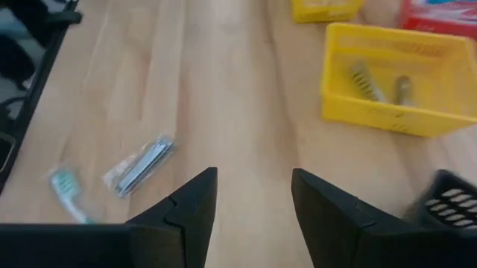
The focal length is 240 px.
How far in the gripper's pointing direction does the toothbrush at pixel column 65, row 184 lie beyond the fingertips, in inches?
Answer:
5.2 in
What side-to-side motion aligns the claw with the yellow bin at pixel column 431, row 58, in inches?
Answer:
8.7 in to the right
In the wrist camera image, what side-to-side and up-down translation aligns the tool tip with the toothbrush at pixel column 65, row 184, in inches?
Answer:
7.8 in to the left / 3.5 in down
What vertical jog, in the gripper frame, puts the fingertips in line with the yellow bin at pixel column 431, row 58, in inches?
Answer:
1.6 in up
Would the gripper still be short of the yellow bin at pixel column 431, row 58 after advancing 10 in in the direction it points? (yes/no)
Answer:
no
